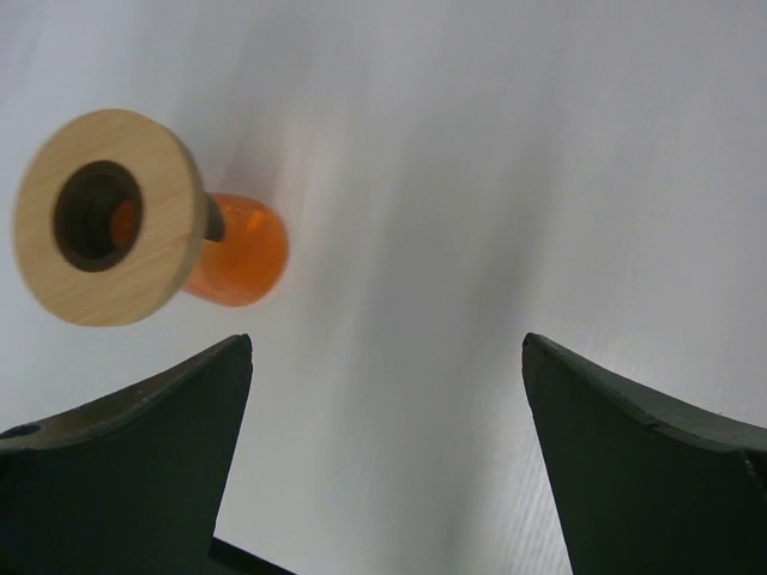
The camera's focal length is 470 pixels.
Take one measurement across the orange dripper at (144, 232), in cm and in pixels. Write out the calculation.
Physical size ≈ 10.9 cm
Edges: (74, 323), (196, 167)
Size in the image = √((196 - 74)² + (323 - 167)²) = 198 px
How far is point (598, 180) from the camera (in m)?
0.321
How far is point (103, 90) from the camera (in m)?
0.440
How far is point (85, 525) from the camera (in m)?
0.069
